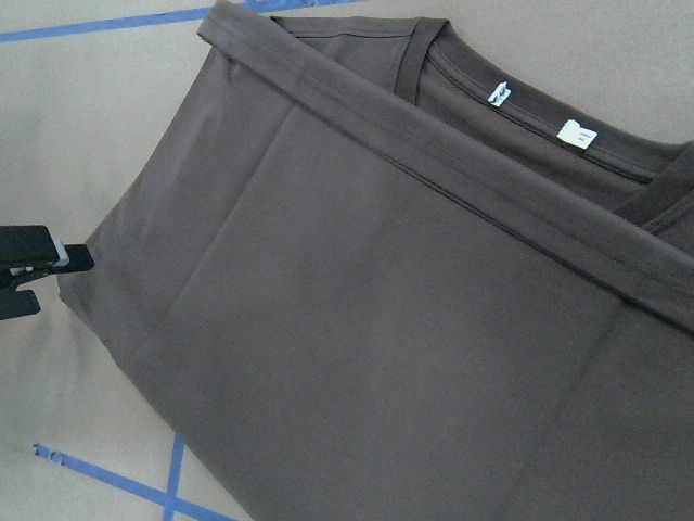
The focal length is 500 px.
Q1. At what distance from the camera does the spot at pixel column 676, row 310 appear?
A1. ~10.2 inches

Q2. Find the distance between the spot at pixel column 85, row 323 and the camera.
A2. ~17.0 inches

Q3. closer to camera: the spot at pixel column 317, row 173 or the spot at pixel column 111, row 194?
A3. The spot at pixel column 317, row 173

